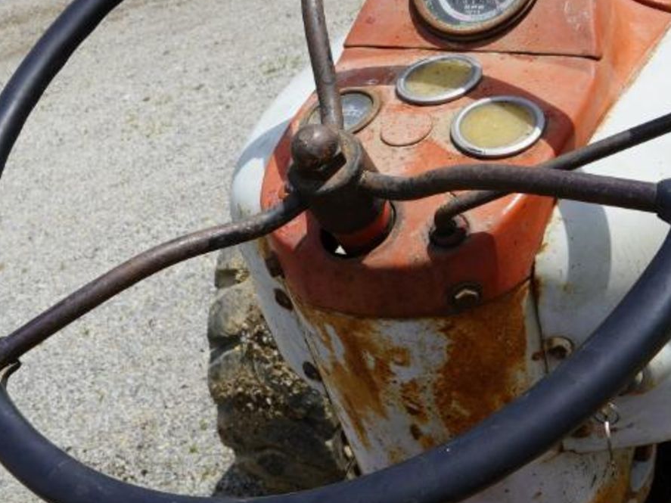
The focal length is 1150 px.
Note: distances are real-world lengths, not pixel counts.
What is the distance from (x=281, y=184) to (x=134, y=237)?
3090mm

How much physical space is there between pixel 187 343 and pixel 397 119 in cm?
244

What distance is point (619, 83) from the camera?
4.13ft

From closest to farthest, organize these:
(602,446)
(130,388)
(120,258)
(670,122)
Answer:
(670,122) < (602,446) < (130,388) < (120,258)

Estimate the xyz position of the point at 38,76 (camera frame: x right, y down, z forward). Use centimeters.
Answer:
(-36, -21, 138)

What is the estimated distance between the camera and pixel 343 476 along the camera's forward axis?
2589mm

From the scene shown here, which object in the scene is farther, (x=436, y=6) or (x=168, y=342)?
(x=168, y=342)

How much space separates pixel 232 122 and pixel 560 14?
12.4 feet

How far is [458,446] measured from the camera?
2.61 feet

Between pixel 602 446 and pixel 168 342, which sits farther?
pixel 168 342

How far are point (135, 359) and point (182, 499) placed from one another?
8.96ft

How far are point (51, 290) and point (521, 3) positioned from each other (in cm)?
305

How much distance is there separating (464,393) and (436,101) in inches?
12.0

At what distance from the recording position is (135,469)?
306 centimetres

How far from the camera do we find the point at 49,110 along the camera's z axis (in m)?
5.51

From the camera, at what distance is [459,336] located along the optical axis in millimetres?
1131

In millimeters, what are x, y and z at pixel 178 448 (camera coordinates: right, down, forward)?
(-424, 529, 3092)

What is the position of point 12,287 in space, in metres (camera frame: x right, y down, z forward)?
(-1.15, 0.13, 4.08)

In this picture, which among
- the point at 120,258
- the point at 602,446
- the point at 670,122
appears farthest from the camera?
the point at 120,258

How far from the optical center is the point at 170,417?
3235 millimetres

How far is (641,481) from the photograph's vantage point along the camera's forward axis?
4.58 ft

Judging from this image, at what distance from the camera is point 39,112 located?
217 inches

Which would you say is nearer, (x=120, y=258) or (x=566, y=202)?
(x=566, y=202)
